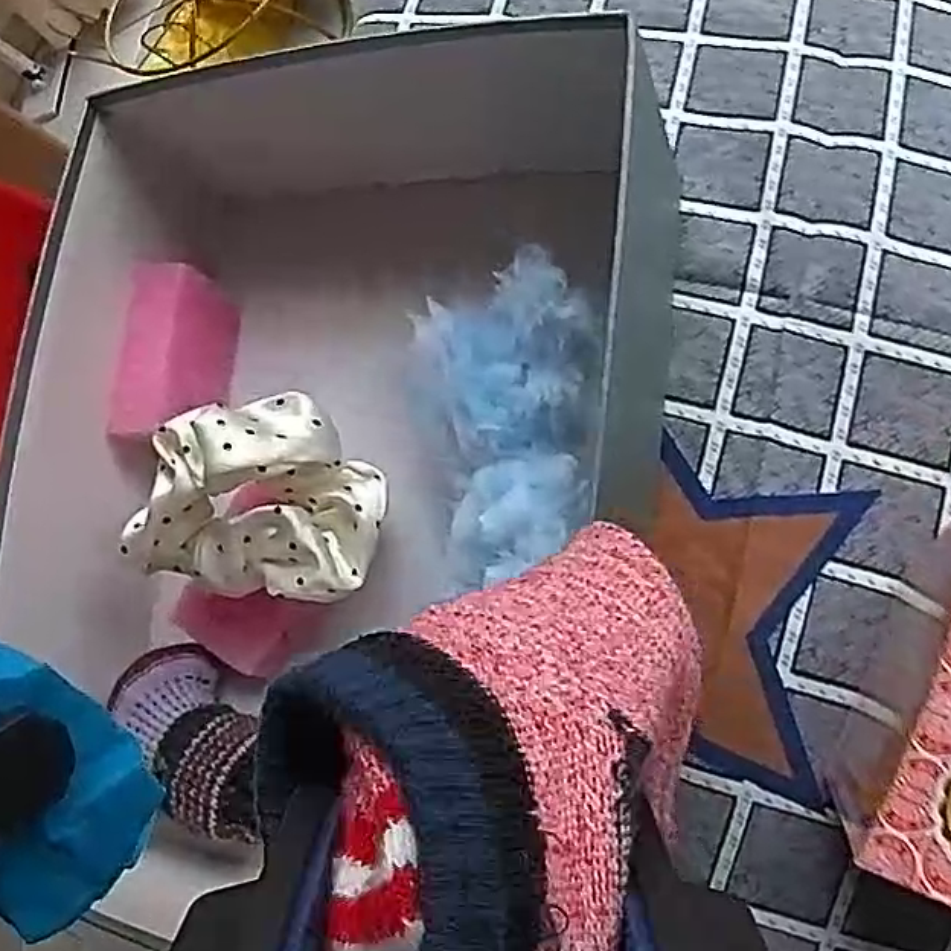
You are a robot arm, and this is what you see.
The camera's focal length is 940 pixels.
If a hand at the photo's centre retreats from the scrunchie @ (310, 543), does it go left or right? Right
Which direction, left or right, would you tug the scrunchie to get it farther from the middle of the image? Left
